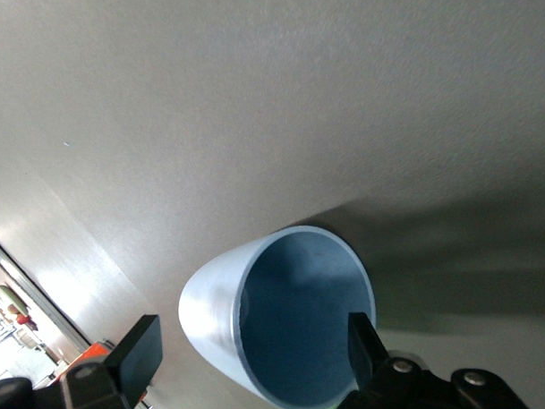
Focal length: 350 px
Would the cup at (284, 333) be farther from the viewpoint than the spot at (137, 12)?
Yes
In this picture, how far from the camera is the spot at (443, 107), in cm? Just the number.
11.1
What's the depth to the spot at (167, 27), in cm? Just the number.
16.4
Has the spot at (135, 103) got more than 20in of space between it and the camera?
No
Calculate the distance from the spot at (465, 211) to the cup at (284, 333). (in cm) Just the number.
12.2
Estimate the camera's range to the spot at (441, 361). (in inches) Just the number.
6.9
